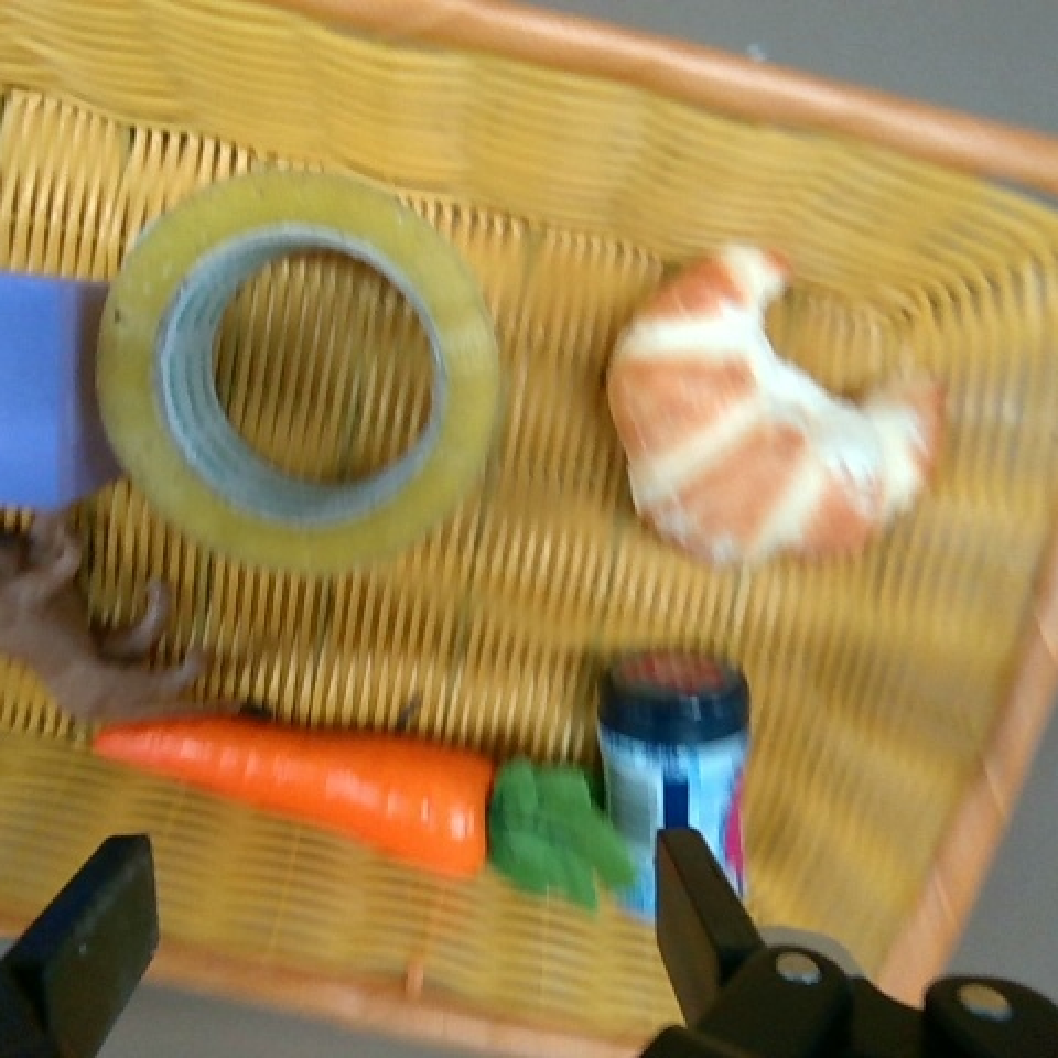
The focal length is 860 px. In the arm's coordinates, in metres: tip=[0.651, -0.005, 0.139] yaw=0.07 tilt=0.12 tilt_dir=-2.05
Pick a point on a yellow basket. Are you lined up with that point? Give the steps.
Yellow basket: pixel (583, 155)
Spot straight below the gripper: (454, 614)
Error right in the picture ≈ 0.040 m
Error up in the picture ≈ 0.144 m
Picture right, in the arm's axes = (cos(yaw), sin(yaw)) = (cos(0.07), sin(0.07)) = (0.998, 0.070)
Picture up, in the arm's axes = (-sin(yaw), cos(yaw)) = (-0.070, 0.998)
Move = error right * picture right + error up * picture up = 0.040 * (0.998, 0.070) + 0.144 * (-0.070, 0.998) = (0.030, 0.147) m
New position = tip + move = (0.651, -0.005) + (0.030, 0.147) = (0.681, 0.142) m
Distance to move = sqrt(0.030^2 + 0.147^2) = 0.150 m
Lined up (within 0.02 m)? 0.150 >= 0.02, so no
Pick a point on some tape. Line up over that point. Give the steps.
Tape: pixel (177, 441)
Spot straight below the gripper: (454, 614)
Error right in the picture ≈ -0.074 m
Error up in the picture ≈ 0.067 m
Picture right, in the arm's axes = (cos(yaw), sin(yaw)) = (cos(0.07), sin(0.07)) = (0.998, 0.070)
Picture up, in the arm's axes = (-sin(yaw), cos(yaw)) = (-0.070, 0.998)
Move = error right * picture right + error up * picture up = -0.074 * (0.998, 0.070) + 0.067 * (-0.070, 0.998) = (-0.079, 0.062) m
New position = tip + move = (0.651, -0.005) + (-0.079, 0.062) = (0.572, 0.057) m
Distance to move = sqrt((-0.079)^2 + 0.062^2) = 0.100 m
Lined up already (within 0.02 m)? 0.100 >= 0.02, so no
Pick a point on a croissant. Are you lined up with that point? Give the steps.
Croissant: pixel (754, 463)
Spot straight below the gripper: (454, 614)
Error right in the picture ≈ 0.088 m
Error up in the picture ≈ 0.060 m
Picture right, in the arm's axes = (cos(yaw), sin(yaw)) = (cos(0.07), sin(0.07)) = (0.998, 0.070)
Picture up, in the arm's axes = (-sin(yaw), cos(yaw)) = (-0.070, 0.998)
Move = error right * picture right + error up * picture up = 0.088 * (0.998, 0.070) + 0.060 * (-0.070, 0.998) = (0.084, 0.066) m
New position = tip + move = (0.651, -0.005) + (0.084, 0.066) = (0.735, 0.061) m
Distance to move = sqrt(0.084^2 + 0.066^2) = 0.107 m
Lined up (within 0.02 m)? 0.107 >= 0.02, so no
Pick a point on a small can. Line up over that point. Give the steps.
Small can: pixel (671, 732)
Spot straight below the gripper: (454, 614)
Error right in the picture ≈ 0.070 m
Error up in the picture ≈ -0.023 m
Picture right, in the arm's axes = (cos(yaw), sin(yaw)) = (cos(0.07), sin(0.07)) = (0.998, 0.070)
Picture up, in the arm's axes = (-sin(yaw), cos(yaw)) = (-0.070, 0.998)
Move = error right * picture right + error up * picture up = 0.070 * (0.998, 0.070) + (-0.023) * (-0.070, 0.998) = (0.071, -0.018) m
New position = tip + move = (0.651, -0.005) + (0.071, -0.018) = (0.722, -0.023) m
Distance to move = sqrt(0.071^2 + (-0.018)^2) = 0.073 m
Lined up already (within 0.02 m)? 0.073 >= 0.02, so no
